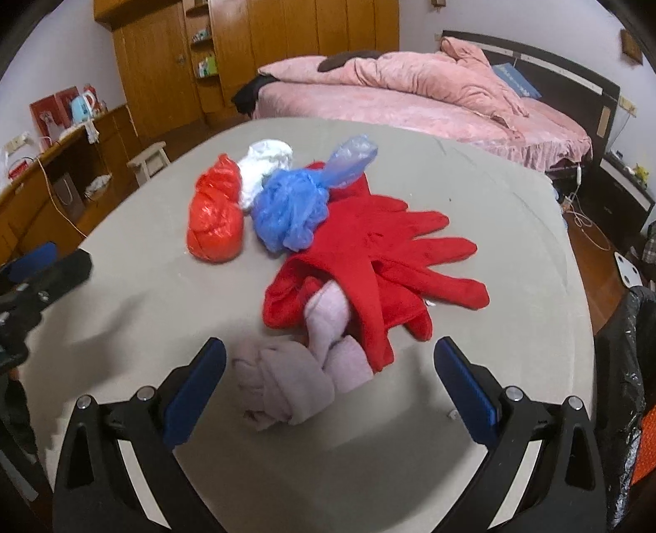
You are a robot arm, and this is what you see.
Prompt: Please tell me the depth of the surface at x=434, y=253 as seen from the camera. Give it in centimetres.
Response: Roughly 17 cm

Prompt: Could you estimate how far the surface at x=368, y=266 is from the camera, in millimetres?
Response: Roughly 133 mm

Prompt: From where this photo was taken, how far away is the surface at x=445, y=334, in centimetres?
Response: Roughly 13 cm

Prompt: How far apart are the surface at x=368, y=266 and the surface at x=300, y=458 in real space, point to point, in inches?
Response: Roughly 4 in

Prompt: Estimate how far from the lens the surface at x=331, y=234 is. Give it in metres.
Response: Roughly 0.17 m

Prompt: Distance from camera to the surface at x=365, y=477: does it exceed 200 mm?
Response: No

